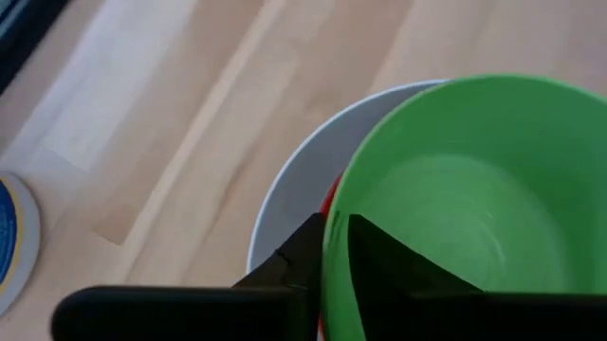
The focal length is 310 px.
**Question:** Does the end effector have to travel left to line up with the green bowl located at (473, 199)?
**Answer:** no

